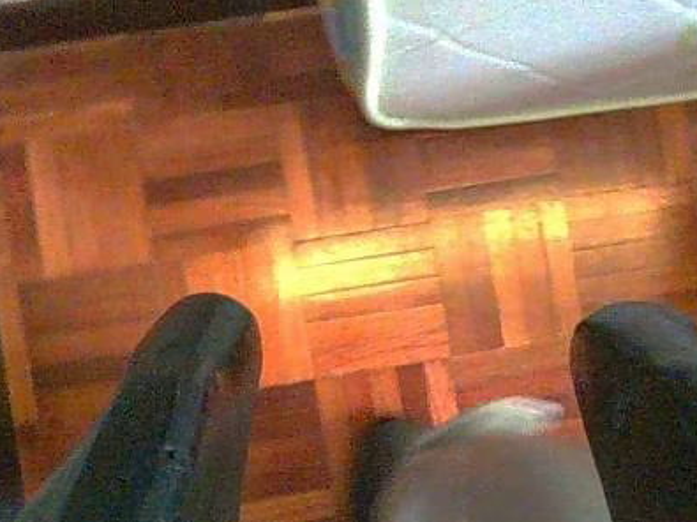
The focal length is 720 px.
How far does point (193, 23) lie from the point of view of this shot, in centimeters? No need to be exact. 65 cm.
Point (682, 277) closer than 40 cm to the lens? No
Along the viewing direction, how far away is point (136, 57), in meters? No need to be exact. Approximately 0.65 m.
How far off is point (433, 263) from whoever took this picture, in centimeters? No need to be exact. Approximately 64 cm.
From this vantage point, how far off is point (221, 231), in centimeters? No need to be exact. Point (221, 231) sits about 64 cm away.
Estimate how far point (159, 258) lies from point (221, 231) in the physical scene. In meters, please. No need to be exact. Best guess: 0.06 m.
